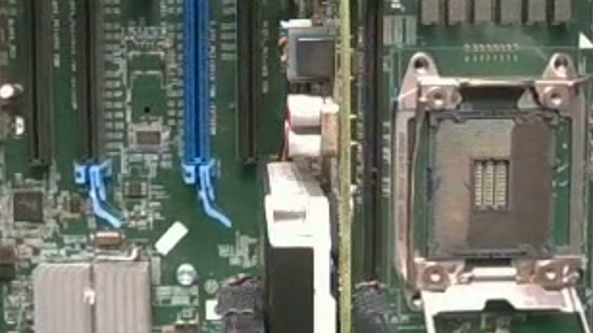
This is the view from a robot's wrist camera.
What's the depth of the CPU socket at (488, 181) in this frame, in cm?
29.8 centimeters
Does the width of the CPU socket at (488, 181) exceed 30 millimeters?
yes
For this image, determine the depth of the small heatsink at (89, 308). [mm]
291 millimeters
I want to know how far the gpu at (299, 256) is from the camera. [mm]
122 millimeters
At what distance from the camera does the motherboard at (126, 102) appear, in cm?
29.4 centimeters
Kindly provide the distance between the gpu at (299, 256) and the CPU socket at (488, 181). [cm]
19.5 centimeters
